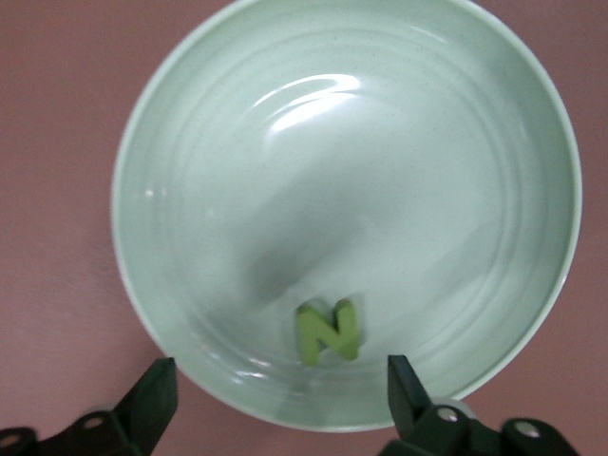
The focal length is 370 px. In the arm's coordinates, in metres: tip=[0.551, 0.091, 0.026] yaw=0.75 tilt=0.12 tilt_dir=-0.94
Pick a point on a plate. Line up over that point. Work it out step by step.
Plate: at (370, 154)
Where the gripper would land: (285, 334)
Error right in the image ≈ 0.041 m
Error up in the image ≈ 0.090 m
Image right, in the arm's axes = (cos(yaw), sin(yaw)) = (cos(0.75), sin(0.75)) = (0.732, 0.682)
Image up, in the arm's axes = (-sin(yaw), cos(yaw)) = (-0.682, 0.732)
Move = error right × image right + error up × image up = 0.041 × (0.732, 0.682) + 0.090 × (-0.682, 0.732) = (-0.031, 0.094) m
Goal = tip + move = (0.551, 0.091) + (-0.031, 0.094) = (0.520, 0.185) m
Distance to move = √((-0.031)² + 0.094²) = 0.099 m
Already lined up (within 0.02 m)? 0.099 ≥ 0.02, so no
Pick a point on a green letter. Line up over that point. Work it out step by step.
Green letter: at (315, 330)
Where the gripper would land: (285, 334)
Error right in the image ≈ 0.015 m
Error up in the image ≈ 0.005 m
Image right, in the arm's axes = (cos(yaw), sin(yaw)) = (cos(0.75), sin(0.75)) = (0.732, 0.682)
Image up, in the arm's axes = (-sin(yaw), cos(yaw)) = (-0.682, 0.732)
Move = error right × image right + error up × image up = 0.015 × (0.732, 0.682) + 0.005 × (-0.682, 0.732) = (0.008, 0.014) m
Goal = tip + move = (0.551, 0.091) + (0.008, 0.014) = (0.559, 0.105) m
Distance to move = √(0.008² + 0.014²) = 0.016 m
Already lined up (within 0.02 m)? 0.016 < 0.02, so yes
